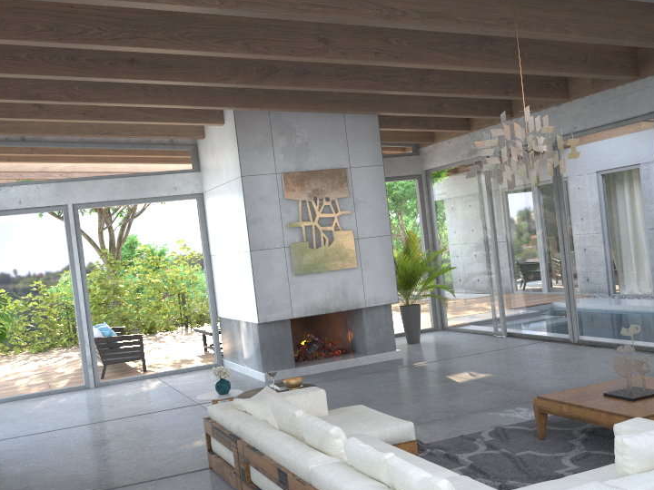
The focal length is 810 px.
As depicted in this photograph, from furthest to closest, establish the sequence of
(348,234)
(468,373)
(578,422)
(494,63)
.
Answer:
(348,234), (468,373), (494,63), (578,422)

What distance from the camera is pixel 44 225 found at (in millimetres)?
11459

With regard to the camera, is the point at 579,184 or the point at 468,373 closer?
the point at 468,373

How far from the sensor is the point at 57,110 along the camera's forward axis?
9995 millimetres

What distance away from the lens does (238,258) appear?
10.9 meters

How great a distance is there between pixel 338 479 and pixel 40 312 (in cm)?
847

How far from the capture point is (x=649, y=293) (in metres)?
9.46

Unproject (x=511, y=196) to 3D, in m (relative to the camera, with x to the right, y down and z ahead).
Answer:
(2.67, -0.70, 11.73)

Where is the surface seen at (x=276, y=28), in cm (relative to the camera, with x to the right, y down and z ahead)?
(-47, -199, 748)

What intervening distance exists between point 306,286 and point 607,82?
14.6 feet

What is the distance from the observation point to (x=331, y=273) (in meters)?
10.8

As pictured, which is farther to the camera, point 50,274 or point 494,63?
point 50,274

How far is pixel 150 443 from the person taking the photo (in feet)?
24.9

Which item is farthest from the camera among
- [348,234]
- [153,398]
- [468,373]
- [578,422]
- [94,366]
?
[94,366]

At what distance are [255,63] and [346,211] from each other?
9.47ft

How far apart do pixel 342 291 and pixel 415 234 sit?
2136 mm

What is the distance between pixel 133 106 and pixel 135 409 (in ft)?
11.7

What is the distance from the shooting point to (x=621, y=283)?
9859 millimetres

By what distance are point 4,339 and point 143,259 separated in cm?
253

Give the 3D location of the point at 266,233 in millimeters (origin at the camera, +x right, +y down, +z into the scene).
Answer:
(-786, -146, 10461)

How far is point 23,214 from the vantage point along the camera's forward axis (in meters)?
11.4

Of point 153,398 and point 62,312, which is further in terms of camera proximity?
point 62,312

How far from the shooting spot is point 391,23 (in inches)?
261
